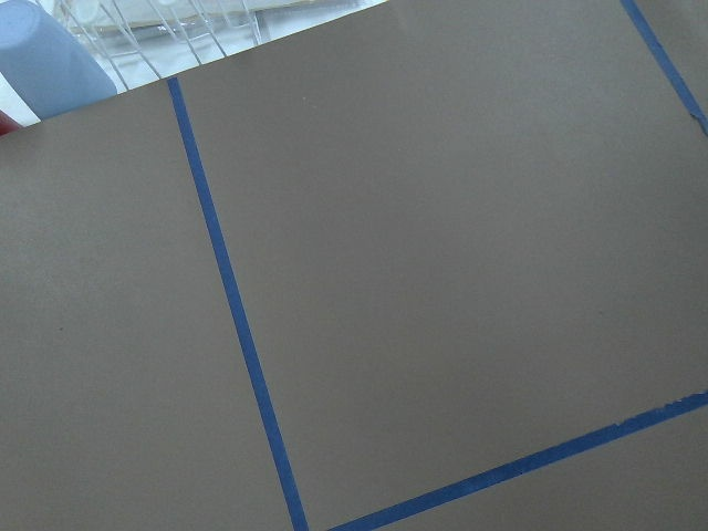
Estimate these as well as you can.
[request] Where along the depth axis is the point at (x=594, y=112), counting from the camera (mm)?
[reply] That's 425 mm.
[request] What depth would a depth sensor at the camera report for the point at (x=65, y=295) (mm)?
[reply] The point at (x=65, y=295) sits about 415 mm away.
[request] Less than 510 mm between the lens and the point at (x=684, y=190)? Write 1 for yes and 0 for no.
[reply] 1
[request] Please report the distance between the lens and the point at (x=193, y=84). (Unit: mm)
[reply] Its depth is about 457 mm.
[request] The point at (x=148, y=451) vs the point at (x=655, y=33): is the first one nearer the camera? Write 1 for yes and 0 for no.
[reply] 1
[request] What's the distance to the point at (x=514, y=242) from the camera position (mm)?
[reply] About 402 mm.
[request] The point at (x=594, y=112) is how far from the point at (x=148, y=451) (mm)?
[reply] About 442 mm apart.
